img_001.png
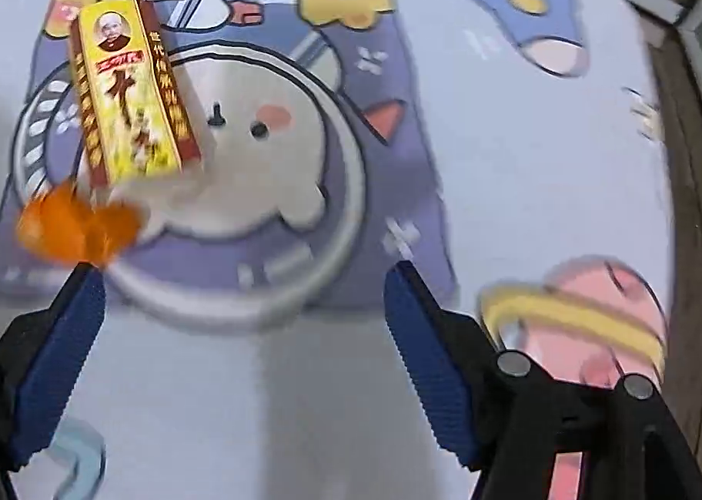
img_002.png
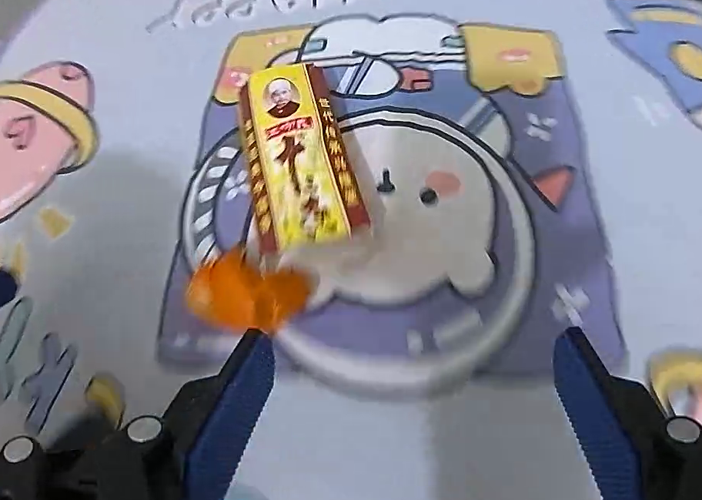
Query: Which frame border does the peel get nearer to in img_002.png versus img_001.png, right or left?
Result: Right
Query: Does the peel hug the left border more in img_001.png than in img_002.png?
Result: Yes
